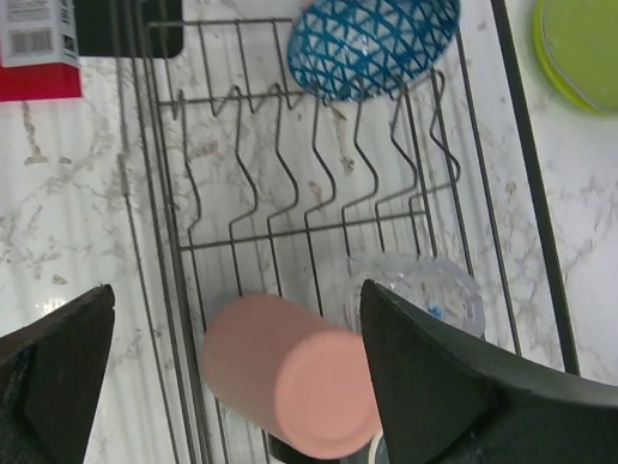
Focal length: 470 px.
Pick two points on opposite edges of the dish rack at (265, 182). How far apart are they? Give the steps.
Actual size: about 28.3 cm
Edge pixels: (138, 256), (543, 194)
Size in pixels = sqrt((543 - 138)^2 + (256 - 194)^2) = 410 px
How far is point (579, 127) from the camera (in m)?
0.448
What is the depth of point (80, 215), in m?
0.353
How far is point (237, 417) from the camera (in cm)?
36.2
